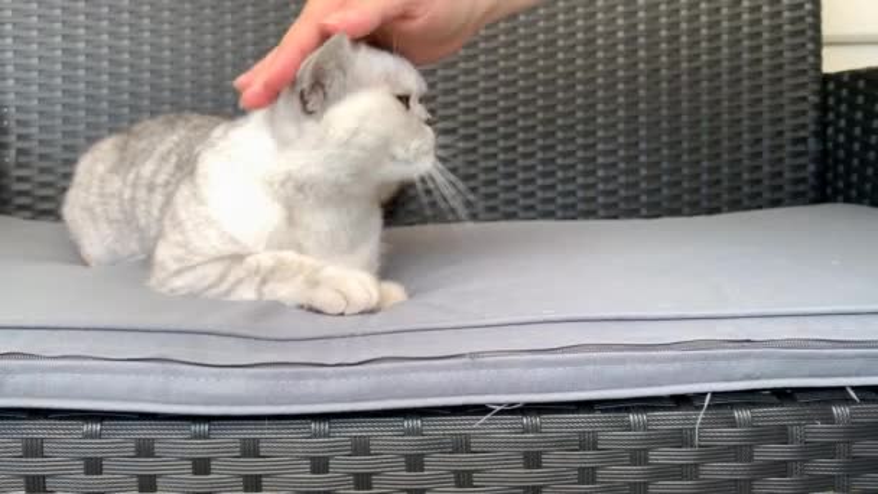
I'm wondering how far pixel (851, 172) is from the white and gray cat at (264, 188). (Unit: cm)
59
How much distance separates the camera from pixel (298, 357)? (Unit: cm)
80
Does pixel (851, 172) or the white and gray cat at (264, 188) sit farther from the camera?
pixel (851, 172)
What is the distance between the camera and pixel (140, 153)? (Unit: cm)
120
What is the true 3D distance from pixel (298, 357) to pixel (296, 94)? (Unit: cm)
23
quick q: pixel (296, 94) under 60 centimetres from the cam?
No.
